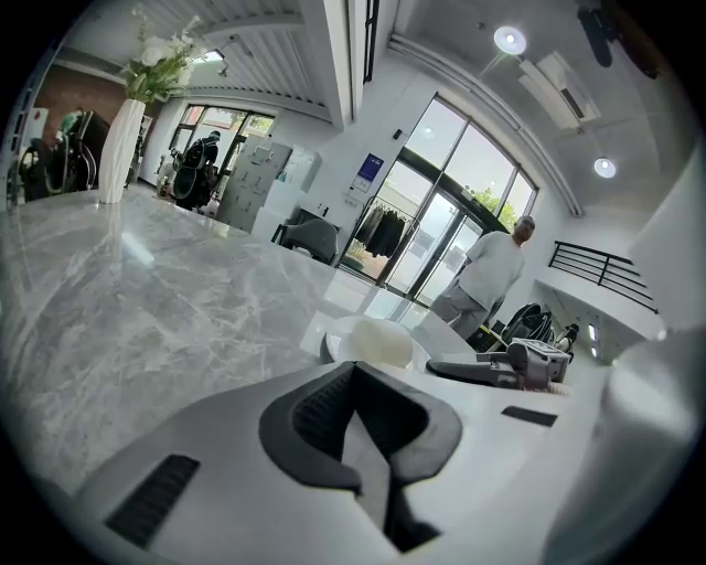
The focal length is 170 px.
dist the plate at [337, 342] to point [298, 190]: 2.8m
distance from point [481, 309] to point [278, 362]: 1.5m
